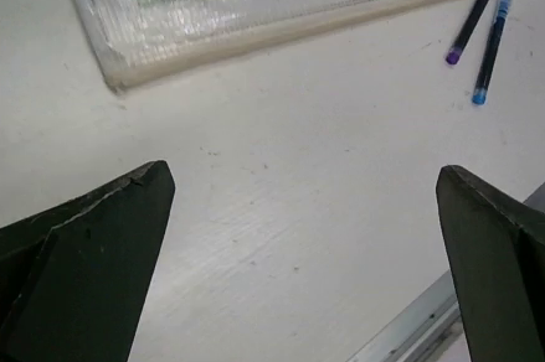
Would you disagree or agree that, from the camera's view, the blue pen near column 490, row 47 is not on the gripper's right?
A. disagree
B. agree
A
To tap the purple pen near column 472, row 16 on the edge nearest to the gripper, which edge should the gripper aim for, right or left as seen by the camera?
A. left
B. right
A
